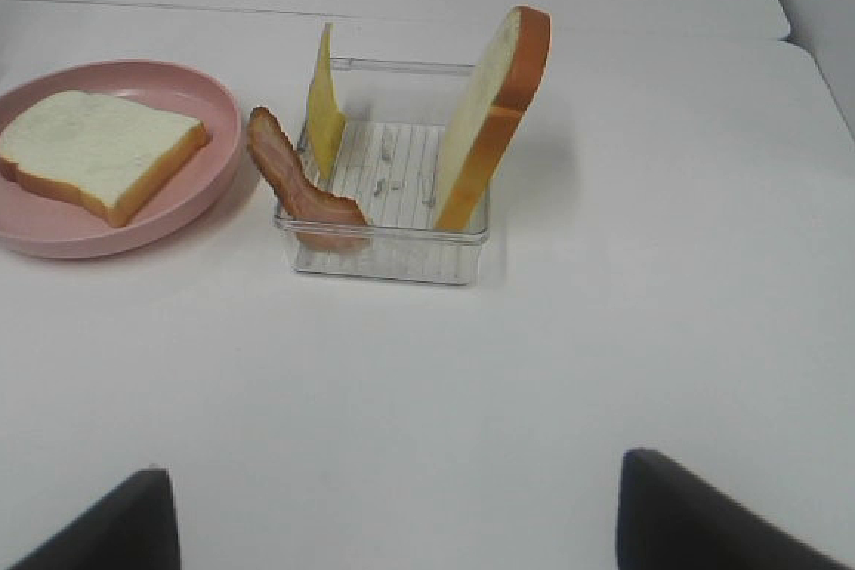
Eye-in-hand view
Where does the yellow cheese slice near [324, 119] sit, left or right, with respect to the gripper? Confirmed: left.
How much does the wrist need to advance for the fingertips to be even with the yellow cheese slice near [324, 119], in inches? The yellow cheese slice near [324, 119] is 17.6in ahead.
